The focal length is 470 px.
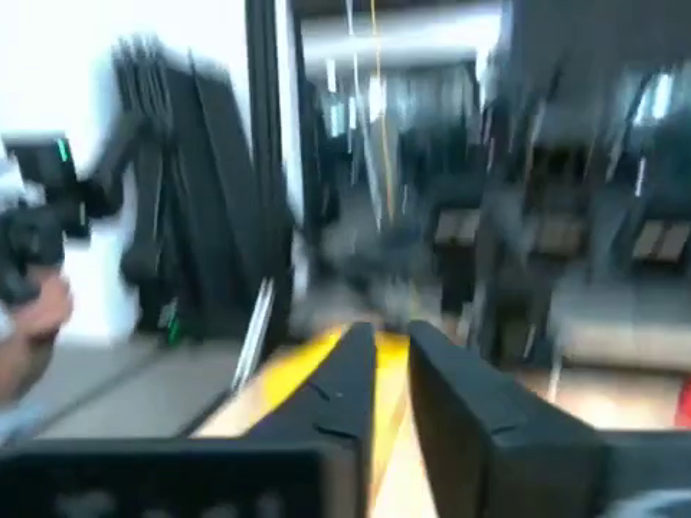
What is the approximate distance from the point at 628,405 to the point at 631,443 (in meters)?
0.711

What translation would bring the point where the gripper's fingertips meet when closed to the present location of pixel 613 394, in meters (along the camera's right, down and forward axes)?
(0.364, 0.171, 0.541)

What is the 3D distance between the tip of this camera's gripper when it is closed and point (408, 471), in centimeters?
45.0

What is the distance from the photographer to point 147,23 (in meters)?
1.766

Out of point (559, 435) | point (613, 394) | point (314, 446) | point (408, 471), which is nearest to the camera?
point (314, 446)

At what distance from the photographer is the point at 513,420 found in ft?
0.203

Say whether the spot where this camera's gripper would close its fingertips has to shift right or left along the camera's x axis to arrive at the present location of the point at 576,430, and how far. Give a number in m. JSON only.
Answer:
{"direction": "right", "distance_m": 0.018}

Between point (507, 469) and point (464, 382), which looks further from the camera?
point (464, 382)

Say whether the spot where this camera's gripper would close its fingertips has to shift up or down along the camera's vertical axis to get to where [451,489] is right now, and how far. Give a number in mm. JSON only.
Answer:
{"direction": "down", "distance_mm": 17}

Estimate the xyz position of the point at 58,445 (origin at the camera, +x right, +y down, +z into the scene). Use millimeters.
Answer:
(-22, 14, 35)

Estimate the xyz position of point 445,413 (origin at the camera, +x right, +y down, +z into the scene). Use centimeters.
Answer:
(1.6, 2.5, 7.4)

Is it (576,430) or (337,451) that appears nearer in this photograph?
(337,451)

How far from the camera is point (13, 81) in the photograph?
70.67 inches

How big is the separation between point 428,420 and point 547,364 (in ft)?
2.265

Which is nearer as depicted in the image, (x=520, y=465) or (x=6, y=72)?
(x=520, y=465)

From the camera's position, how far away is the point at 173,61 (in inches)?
71.14

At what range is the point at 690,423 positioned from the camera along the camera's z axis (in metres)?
0.566

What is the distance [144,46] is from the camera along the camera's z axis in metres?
1.774

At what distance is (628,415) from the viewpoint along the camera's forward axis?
0.594 metres

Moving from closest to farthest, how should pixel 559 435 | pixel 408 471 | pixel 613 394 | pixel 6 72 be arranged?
pixel 559 435 → pixel 408 471 → pixel 613 394 → pixel 6 72

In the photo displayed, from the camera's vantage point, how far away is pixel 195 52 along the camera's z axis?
5.916 feet

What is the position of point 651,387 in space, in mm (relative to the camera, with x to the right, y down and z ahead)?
(439, 185, 666)

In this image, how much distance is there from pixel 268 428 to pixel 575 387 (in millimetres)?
718

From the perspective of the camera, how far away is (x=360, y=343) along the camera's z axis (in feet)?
0.300

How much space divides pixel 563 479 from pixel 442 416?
3.5 cm
